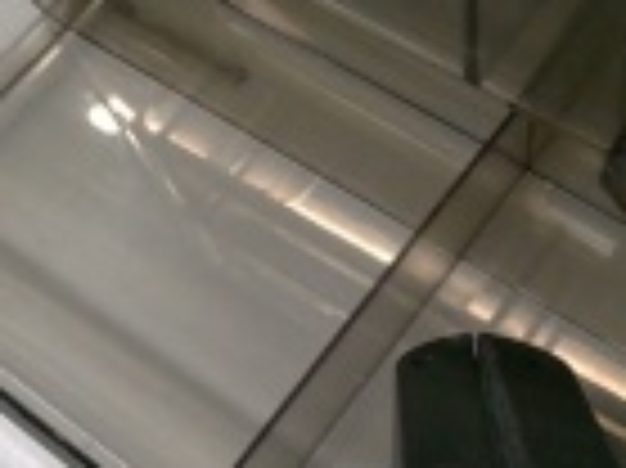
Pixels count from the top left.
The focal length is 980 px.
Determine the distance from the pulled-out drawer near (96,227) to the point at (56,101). 0.9 inches
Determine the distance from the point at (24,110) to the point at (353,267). 2.3 inches
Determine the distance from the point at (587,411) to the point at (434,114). 2.7 inches
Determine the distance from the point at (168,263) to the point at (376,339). 1.2 inches
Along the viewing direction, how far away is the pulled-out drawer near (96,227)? 5.6 inches
